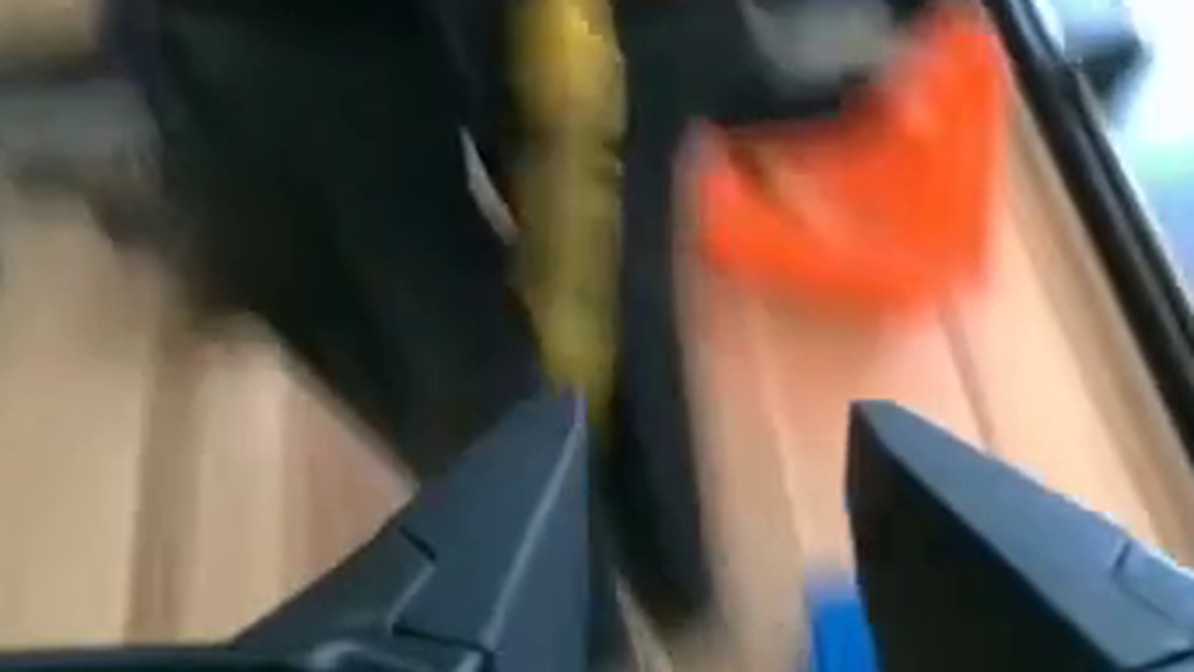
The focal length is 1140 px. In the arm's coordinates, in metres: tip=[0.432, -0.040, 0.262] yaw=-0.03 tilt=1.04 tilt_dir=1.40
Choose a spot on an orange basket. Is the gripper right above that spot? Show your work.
Orange basket: pixel (845, 197)
Where the gripper would land: (676, 552)
Error right in the image ≈ 0.145 m
Error up in the image ≈ 0.280 m
Image right, in the arm's axes = (cos(yaw), sin(yaw)) = (cos(-0.03), sin(-0.03)) = (1.000, -0.030)
Image up, in the arm's axes = (-sin(yaw), cos(yaw)) = (0.030, 1.000)
Move = error right × image right + error up × image up = 0.145 × (1.000, -0.030) + 0.280 × (0.030, 1.000) = (0.153, 0.276) m
Target = tip + move = (0.432, -0.040) + (0.153, 0.276) = (0.585, 0.236) m
Length of the move = √(0.153² + 0.276²) = 0.316 m
Lined up (within 0.02 m)? 0.316 ≥ 0.02, so no
